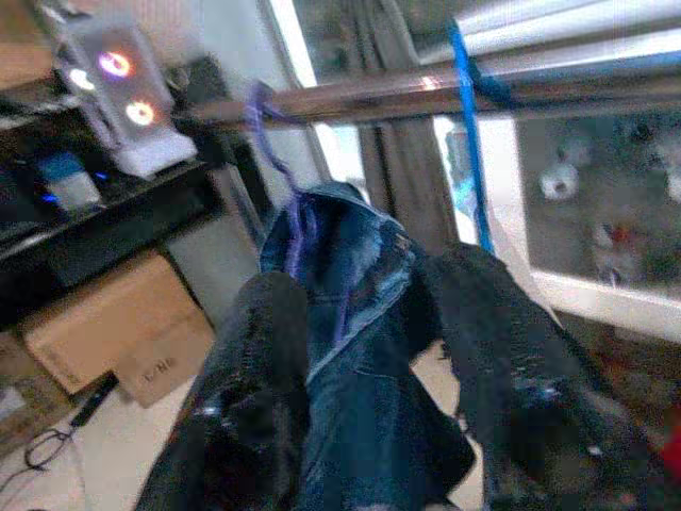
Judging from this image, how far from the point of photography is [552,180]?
762 mm
